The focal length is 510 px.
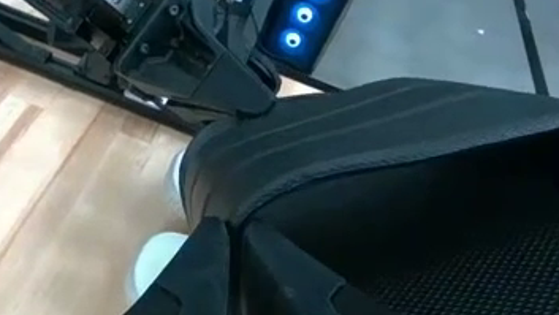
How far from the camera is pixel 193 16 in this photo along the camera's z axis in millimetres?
251

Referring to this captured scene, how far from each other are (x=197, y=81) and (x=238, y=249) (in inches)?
6.67

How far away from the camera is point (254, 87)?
0.801ft

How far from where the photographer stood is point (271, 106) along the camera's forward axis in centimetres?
24.1

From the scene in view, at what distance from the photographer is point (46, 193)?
47.9 cm

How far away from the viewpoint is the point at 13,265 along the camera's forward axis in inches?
16.70

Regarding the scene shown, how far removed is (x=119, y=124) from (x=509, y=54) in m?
2.767

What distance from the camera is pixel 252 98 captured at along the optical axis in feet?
0.796

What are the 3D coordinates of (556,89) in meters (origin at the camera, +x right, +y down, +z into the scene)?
(1.369, -0.344, 2.820)

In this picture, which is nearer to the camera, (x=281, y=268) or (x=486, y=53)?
(x=281, y=268)

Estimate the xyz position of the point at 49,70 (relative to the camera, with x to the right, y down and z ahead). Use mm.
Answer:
(-266, -102, 564)

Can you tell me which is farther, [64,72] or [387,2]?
[387,2]

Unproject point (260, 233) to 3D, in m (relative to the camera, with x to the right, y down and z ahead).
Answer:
(-0.004, 0.014, 0.096)

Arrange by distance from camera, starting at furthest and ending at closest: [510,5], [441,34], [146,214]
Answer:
[510,5] > [441,34] > [146,214]

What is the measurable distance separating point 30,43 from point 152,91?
420 mm

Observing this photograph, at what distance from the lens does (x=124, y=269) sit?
0.461 metres

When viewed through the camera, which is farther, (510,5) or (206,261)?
(510,5)

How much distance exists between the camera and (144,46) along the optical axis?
25.0 centimetres

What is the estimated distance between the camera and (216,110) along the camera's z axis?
25.0 centimetres

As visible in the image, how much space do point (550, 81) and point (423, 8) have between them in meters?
0.733

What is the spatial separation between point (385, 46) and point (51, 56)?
2187mm

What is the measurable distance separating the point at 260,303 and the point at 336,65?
90.86 inches

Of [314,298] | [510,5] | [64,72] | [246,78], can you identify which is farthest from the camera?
[510,5]
